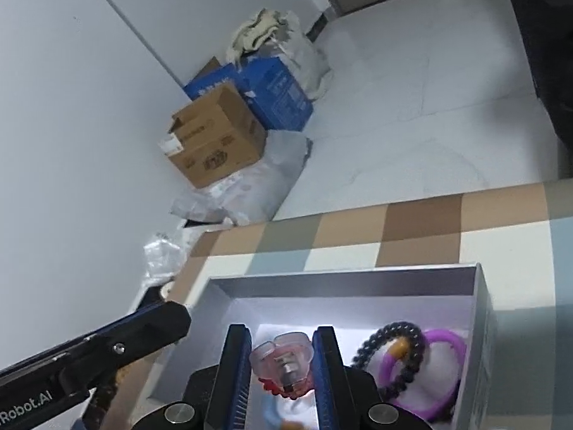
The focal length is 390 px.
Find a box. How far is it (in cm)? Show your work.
Location: (214, 139)
Opposite edges: (174, 165), (251, 113)
Size in pixels = sqrt((251 - 174)**2 + (165 - 113)**2) = 93 px
Physical size ~ 29.1 cm
Depth = focal length * physical size / size in pixels = 390 * 29.1 / 93 = 122.0 cm
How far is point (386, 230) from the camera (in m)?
0.291
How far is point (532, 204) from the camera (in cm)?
22.3
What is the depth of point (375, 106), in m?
1.269
